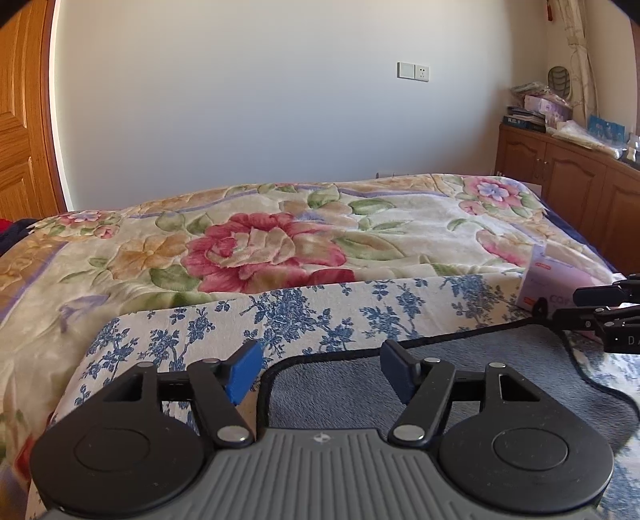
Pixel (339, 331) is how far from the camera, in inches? 11.0
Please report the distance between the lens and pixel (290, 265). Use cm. 42.0
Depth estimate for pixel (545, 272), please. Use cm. 26.3
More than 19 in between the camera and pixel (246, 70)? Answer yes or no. yes
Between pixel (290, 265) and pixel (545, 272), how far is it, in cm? 33.1
